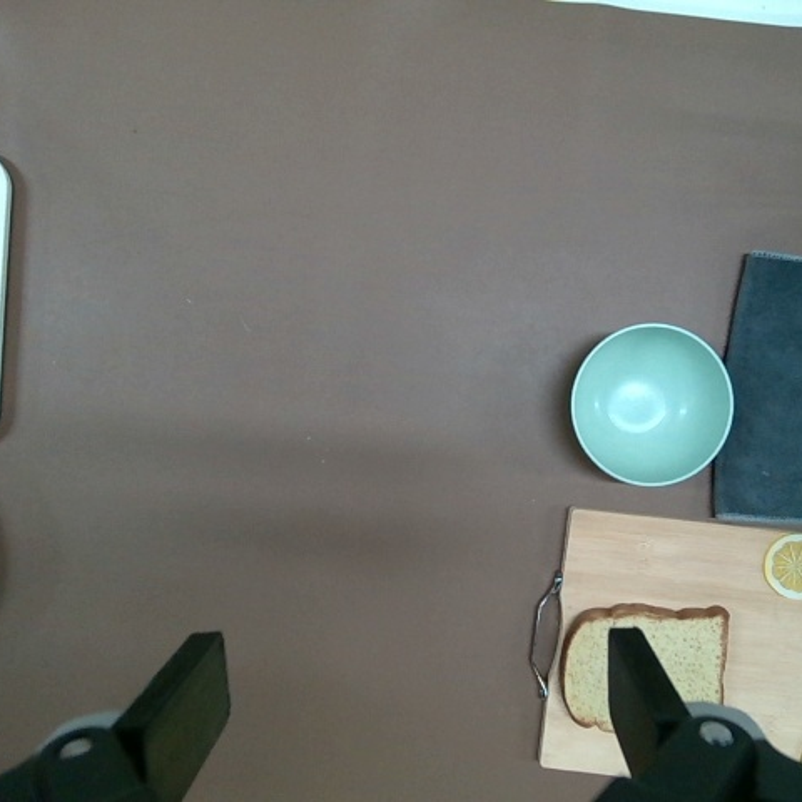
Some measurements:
If the gripper's fingertips can go 10 inches, is the wooden cutting board at column 622, row 558 too far away to reach in a straight line? (yes/no)
Answer: yes
Right or left? Which way must the mint green bowl at column 652, row 388 be moved for it to appear horizontally centred in the photo?
Answer: left
For the mint green bowl at column 652, row 388 to reach the wooden cutting board at column 622, row 558, which vertical direction in the image does it need to move?
Answer: down
